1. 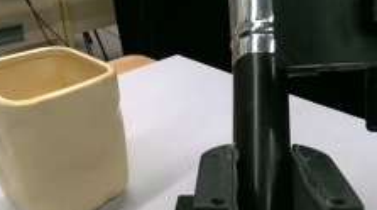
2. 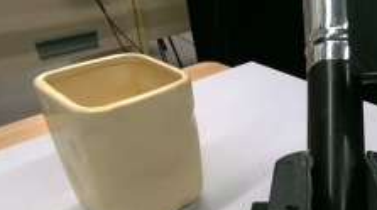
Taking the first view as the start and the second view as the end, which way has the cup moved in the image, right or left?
Right.
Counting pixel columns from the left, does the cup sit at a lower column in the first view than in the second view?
Yes.
